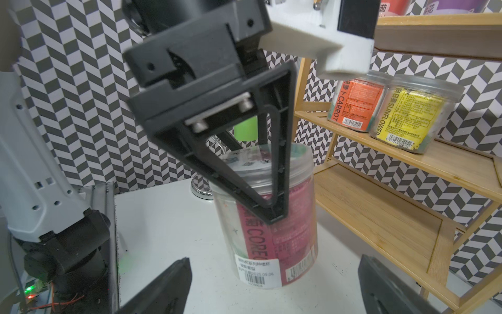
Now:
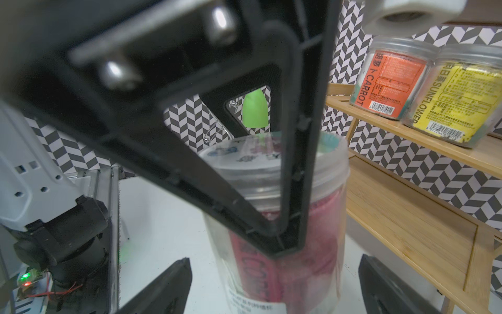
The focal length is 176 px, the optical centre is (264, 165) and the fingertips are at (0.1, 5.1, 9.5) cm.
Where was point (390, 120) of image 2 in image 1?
[359, 133]
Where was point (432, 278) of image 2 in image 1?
[402, 265]
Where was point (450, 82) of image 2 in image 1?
[399, 103]
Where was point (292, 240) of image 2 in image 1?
[280, 211]
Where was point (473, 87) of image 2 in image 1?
[415, 107]
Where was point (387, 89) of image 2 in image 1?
[355, 107]
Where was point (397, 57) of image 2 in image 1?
[360, 83]
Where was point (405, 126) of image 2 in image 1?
[371, 137]
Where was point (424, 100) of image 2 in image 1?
[383, 116]
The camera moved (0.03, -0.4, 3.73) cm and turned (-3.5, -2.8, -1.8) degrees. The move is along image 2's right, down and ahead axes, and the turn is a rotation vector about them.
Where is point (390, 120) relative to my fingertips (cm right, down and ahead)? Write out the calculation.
Match in image 1: (359, 133)
Lens distortion: small
Without the rotation = (359, 133) rotated by (3.5, 2.8, 1.8) degrees = (373, 124)
Shift in x = 373 - 390 = -17 px
Pixels from centre = 373 - 264 = 109 px
Depth = (focal length · move right - pixels from centre · move ahead) / shift = (176 · 0.03 - 109 · 3.73) / (-17) = (5.28 - 406.57) / (-17) = -401.29 / (-17) = 23.6 cm
Right of the camera ≈ 16.8 cm
Down from the camera ≈ -5.6 cm
Offset = (right, down, depth) - fingertips = (16.8, -5.6, 23.6) - (0.1, 5.1, 9.5) = (16.7, -10.7, 14.1) cm
If I closed now, would that point be between the fingertips? no
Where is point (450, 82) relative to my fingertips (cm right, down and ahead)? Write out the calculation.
Match in image 1: (399, 103)
Lens distortion: small
Without the rotation = (399, 103) rotated by (3.5, 2.8, 1.8) degrees = (419, 93)
Shift in x = 419 - 450 = -31 px
Pixels from centre = 419 - 264 = 155 px
Depth = (focal length · move right - pixels from centre · move ahead) / shift = (176 · 0.03 - 155 · 3.73) / (-31) = (5.28 - 578.15) / (-31) = -572.87 / (-31) = 18.5 cm
Right of the camera ≈ 19.6 cm
Down from the camera ≈ -8.3 cm
Offset = (right, down, depth) - fingertips = (19.6, -8.3, 18.5) - (0.1, 5.1, 9.5) = (19.5, -13.4, 9.0) cm
If I closed now, would that point be between the fingertips? no
